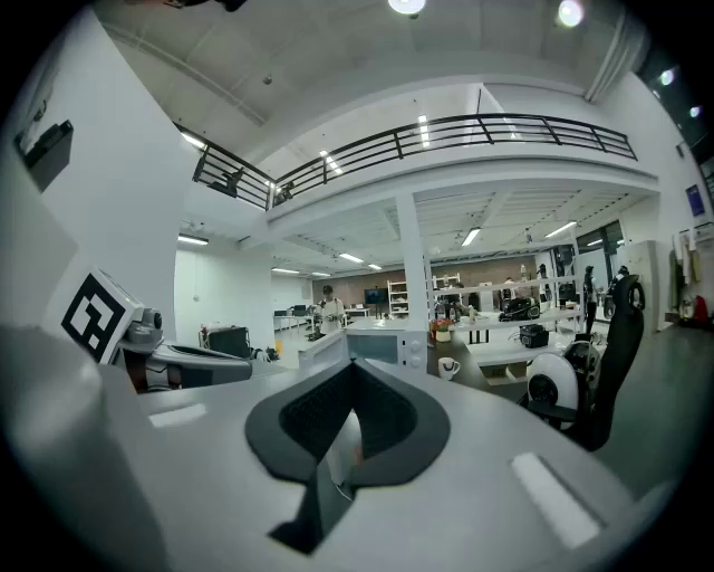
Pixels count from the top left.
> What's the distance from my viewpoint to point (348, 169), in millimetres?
2362 millimetres
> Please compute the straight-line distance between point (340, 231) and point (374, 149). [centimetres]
170.0 centimetres
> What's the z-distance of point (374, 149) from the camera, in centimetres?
217.5 centimetres
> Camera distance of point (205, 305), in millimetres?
2582 millimetres
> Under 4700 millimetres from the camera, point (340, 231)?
Yes
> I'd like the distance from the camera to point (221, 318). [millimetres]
2843 millimetres
